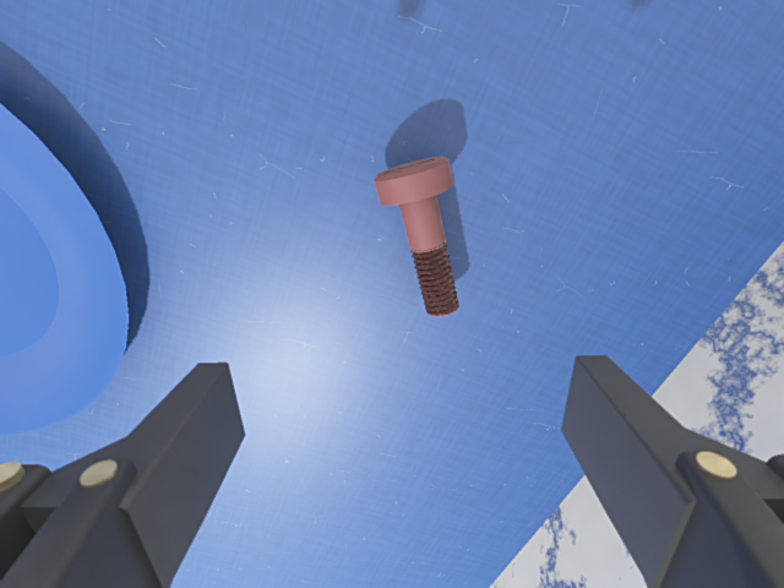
Q1. Along the gripper's pointing direction, how far is the fingertip plane from the bolt?
A1. about 11.1 cm

Q2. How far does the hand have to reach forward to get level with point <82, 304>?
A2. about 12.4 cm

Q3. Give the along-axis distance from the fingertip plane to point <108, 55>.
A3. about 13.5 cm

Q4. Give the up/down error between the gripper's forward axis and point <713, 67>, measured in the wrist camera view.
A4. 8.8 cm up

Q5. Should you shift left or right to be lined up with the bolt?
A5. right

Q6. Should you shift left or right to be lined up with point <82, 304>?
A6. left

